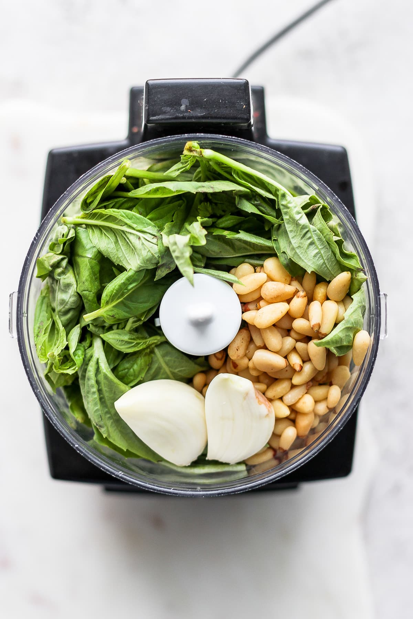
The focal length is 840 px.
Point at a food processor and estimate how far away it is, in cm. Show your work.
Position in the image: (161, 140)
Endpoints: (183, 493), (208, 82)
Size in the image = √((208 − 183)² + (493 − 82)²) = 412 px
Physical size ≈ 14.9 cm
Distance = focal length × physical size ÷ size in the image = 840 × 14.9 ÷ 412 = 30.4 cm
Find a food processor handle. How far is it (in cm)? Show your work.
Position in the image: (192, 108)
Endpoints: (130, 111), (251, 106)
Size in the image = √((251 − 130)² + (111 − 106)²) = 121 px
Physical size ≈ 4.3 cm
Distance = focal length × physical size ÷ size in the image = 840 × 4.3 ÷ 121 = 29.9 cm
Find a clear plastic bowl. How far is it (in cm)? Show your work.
Position in the image: (160, 470)
Endpoints: (130, 482), (264, 146)
Size in the image = √((264 − 130)² + (482 − 146)²) = 362 px
Physical size ≈ 13.0 cm
Distance = focal length × physical size ÷ size in the image = 840 × 13.0 ÷ 362 = 30.2 cm
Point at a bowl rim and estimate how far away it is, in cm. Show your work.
Position in the image: (232, 484)
Endpoints: (180, 135), (210, 494)
Size in the image = √((210 − 180)² + (494 − 135)²) = 360 px
Physical size ≈ 12.8 cm
Distance = focal length × physical size ÷ size in the image = 840 × 12.8 ÷ 360 = 29.9 cm
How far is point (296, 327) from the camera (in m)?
0.290
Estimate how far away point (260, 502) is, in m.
0.364
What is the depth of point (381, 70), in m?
0.381
